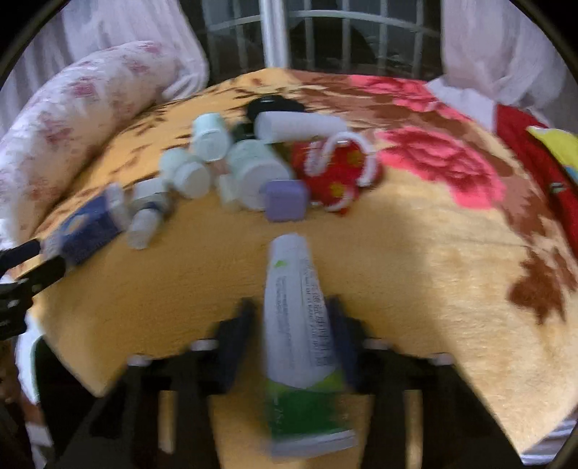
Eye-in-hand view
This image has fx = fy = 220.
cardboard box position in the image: cardboard box not visible
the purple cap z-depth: 167 millimeters
